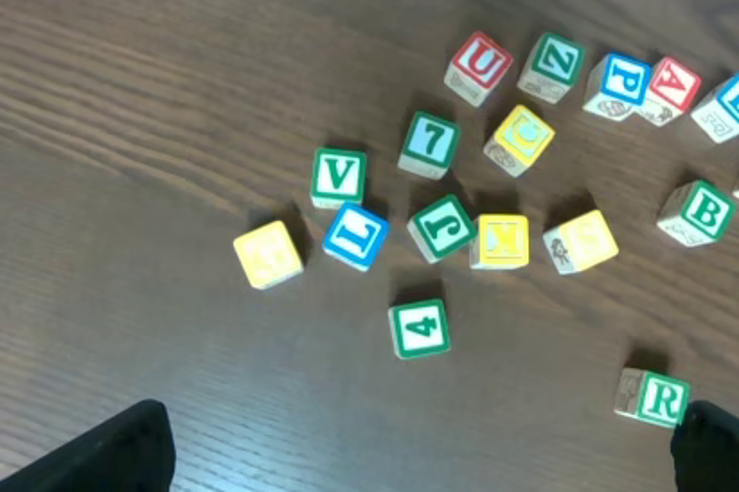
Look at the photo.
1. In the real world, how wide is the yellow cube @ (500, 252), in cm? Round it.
approximately 3 cm
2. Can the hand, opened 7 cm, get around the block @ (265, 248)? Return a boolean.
true
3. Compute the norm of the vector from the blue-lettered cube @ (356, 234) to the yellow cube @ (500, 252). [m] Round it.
approximately 0.09 m
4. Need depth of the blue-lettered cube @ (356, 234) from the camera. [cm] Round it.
approximately 34 cm
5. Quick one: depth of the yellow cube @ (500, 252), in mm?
approximately 349 mm
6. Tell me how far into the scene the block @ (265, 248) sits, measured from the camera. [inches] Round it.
approximately 13 in
